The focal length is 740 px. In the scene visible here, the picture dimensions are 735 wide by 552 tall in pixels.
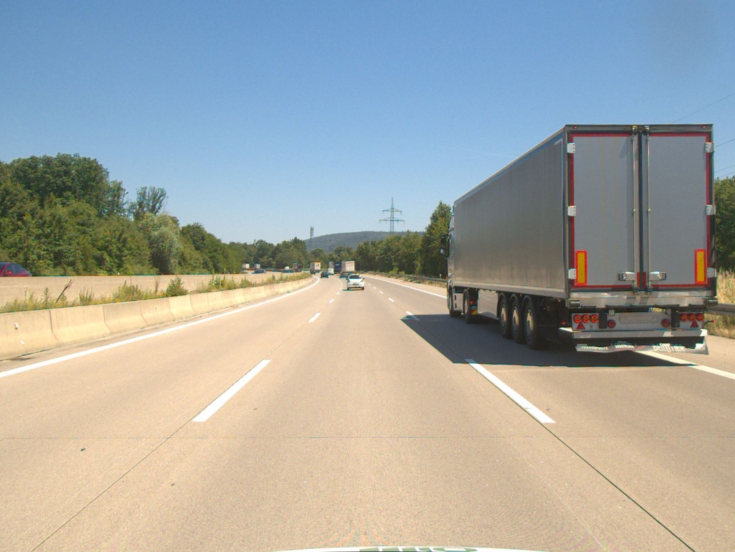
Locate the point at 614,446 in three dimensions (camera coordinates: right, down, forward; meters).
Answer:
(2.16, 1.42, 6.45)

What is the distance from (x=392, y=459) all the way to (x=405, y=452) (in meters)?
0.23

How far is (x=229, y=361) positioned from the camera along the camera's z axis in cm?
1320

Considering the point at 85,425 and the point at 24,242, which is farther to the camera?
the point at 24,242

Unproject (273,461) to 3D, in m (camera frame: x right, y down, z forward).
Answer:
(-0.76, 1.43, 6.04)

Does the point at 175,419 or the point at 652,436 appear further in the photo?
the point at 175,419

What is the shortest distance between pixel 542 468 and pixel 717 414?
3.28m

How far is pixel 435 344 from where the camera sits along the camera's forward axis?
51.6 feet

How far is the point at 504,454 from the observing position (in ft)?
20.5

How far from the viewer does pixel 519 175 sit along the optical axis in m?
16.3

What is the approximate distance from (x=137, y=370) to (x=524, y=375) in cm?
612

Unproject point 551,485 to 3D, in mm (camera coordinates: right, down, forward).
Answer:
(1339, 1450, 5365)

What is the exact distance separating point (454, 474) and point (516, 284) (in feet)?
37.0

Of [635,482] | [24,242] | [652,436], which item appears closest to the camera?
[635,482]

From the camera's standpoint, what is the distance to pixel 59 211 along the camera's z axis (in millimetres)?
78514

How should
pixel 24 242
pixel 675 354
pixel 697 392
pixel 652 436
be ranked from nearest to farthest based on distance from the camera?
pixel 652 436, pixel 697 392, pixel 675 354, pixel 24 242

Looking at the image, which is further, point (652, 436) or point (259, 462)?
point (652, 436)

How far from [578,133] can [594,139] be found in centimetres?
90

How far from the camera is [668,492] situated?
516 centimetres

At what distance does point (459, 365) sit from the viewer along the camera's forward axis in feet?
40.4

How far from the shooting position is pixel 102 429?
290 inches

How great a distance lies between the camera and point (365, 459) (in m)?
6.07

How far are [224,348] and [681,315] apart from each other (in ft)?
29.3
